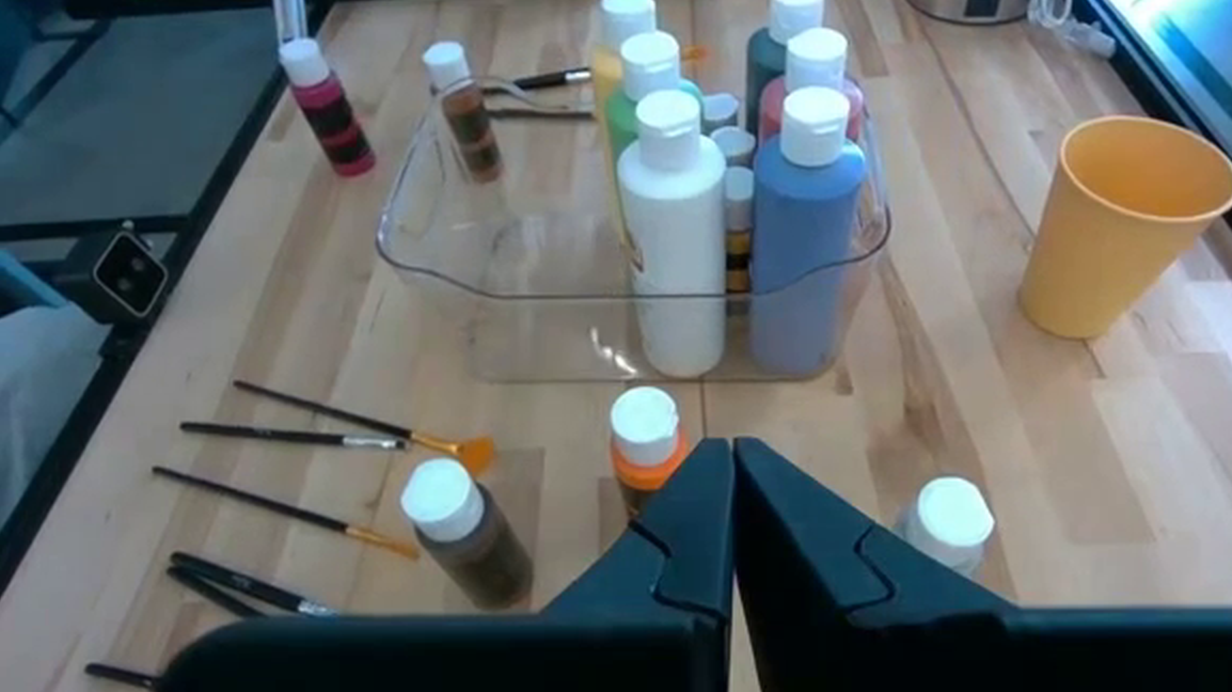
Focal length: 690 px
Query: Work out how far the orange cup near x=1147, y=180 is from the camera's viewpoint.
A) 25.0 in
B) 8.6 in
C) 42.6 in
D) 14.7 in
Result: D
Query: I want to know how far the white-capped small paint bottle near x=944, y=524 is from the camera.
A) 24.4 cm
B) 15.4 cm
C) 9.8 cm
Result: A
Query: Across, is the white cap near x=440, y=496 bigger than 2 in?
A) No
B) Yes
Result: A
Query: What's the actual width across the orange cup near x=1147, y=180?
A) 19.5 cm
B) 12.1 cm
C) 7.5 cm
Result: C
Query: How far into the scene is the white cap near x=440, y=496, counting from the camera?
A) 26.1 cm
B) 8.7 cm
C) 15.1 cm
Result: A
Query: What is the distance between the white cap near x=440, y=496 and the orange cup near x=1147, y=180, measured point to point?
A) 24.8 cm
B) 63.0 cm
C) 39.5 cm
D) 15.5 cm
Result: C
